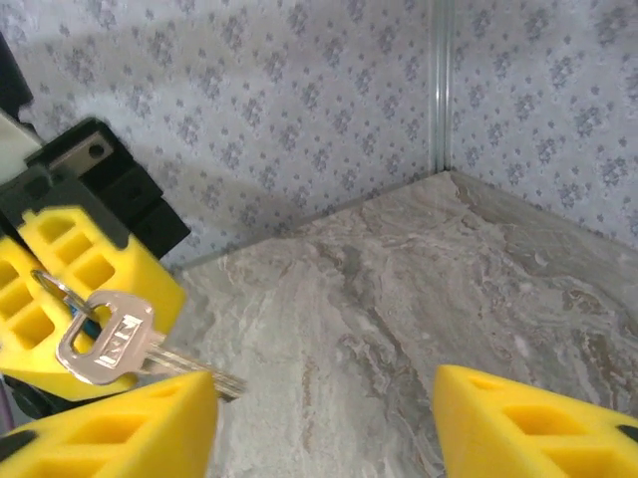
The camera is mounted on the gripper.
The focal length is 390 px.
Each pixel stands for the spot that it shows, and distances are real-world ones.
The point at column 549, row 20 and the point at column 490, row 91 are 15.9 cm apart.
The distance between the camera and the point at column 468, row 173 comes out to 87.8 cm.
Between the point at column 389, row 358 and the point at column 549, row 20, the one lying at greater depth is the point at column 549, row 20.
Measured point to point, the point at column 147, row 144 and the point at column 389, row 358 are 51.1 cm apart.
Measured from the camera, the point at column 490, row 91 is 74.3 cm away.
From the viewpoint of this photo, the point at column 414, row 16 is 74.9 cm away.
